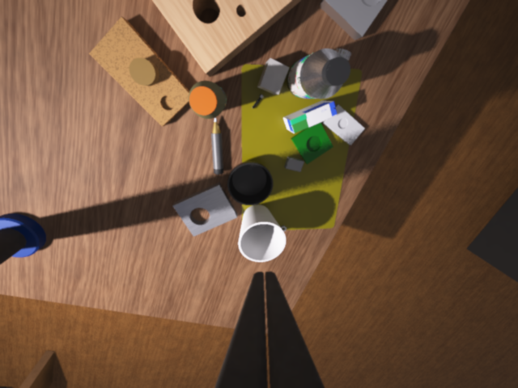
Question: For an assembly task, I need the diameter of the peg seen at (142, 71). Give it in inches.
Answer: 1.4

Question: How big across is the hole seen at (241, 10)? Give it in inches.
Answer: 0.5

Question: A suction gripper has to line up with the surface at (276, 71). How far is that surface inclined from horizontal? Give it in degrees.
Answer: 0

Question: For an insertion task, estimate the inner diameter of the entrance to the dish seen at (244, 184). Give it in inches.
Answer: 3.2

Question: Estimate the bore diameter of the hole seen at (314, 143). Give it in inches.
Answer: 1.2

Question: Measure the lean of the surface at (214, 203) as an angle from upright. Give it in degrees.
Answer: 90

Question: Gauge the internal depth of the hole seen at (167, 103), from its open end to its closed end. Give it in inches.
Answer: 0.3

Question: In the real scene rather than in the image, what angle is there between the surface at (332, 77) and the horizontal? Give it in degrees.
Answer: 1

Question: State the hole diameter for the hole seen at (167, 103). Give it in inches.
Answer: 0.9

